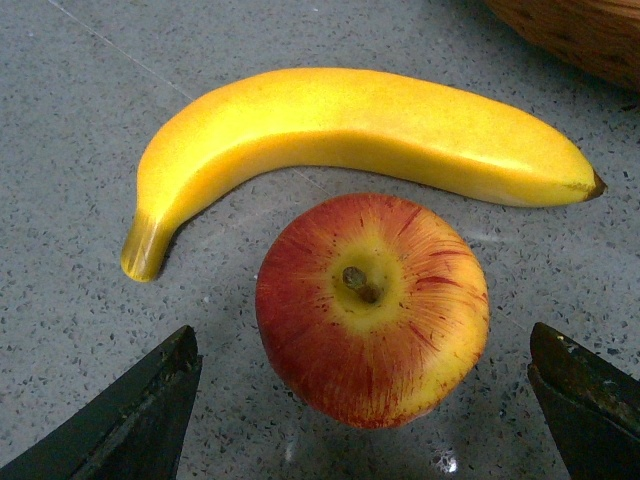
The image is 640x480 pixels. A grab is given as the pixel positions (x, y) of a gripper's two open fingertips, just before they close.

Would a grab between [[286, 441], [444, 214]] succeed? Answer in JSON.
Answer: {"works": true}

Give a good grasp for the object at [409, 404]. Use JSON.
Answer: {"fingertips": [[239, 307], [507, 325]]}

